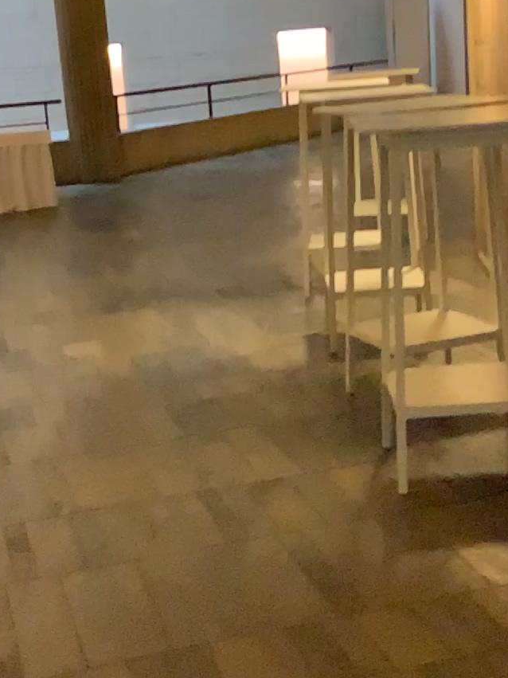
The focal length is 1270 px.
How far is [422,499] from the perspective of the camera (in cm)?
401

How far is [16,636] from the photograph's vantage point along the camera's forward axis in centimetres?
329

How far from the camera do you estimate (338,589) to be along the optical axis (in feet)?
11.3

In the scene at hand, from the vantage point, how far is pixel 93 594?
11.5 ft

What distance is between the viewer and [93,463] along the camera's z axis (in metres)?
4.58
